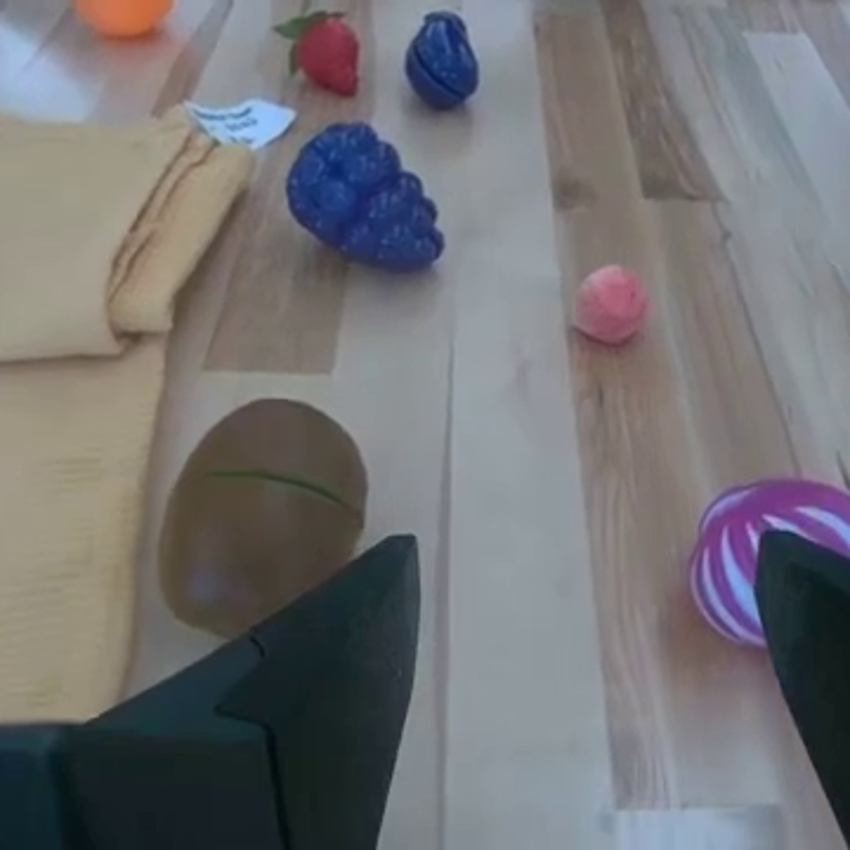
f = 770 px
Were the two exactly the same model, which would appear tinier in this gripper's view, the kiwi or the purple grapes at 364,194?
The purple grapes
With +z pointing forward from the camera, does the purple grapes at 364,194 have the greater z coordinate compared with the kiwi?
Yes
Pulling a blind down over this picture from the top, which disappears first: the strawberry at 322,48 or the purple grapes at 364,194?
The strawberry
